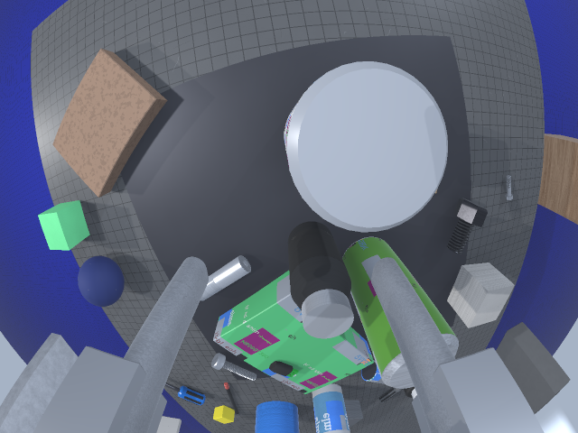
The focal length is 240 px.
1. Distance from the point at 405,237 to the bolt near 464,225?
2.6 in
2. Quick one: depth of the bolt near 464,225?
8.1 in
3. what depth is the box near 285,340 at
8.8 in
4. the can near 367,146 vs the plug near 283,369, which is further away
the plug
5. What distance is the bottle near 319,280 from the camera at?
5.7 in
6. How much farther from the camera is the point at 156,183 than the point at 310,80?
1.0 in
